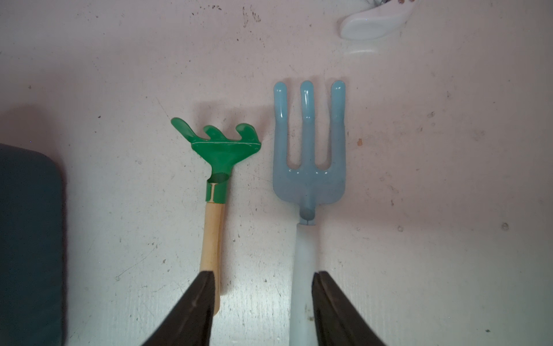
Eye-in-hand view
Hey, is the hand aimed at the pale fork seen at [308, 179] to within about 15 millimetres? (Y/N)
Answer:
N.
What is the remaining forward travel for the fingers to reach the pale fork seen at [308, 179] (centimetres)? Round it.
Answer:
About 9 centimetres.
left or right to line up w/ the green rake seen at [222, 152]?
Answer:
Left.
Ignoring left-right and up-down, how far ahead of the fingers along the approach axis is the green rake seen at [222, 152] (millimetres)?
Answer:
About 112 millimetres.
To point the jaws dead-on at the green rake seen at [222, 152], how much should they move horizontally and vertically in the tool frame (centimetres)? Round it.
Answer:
5 centimetres to the left, then 2 centimetres up.
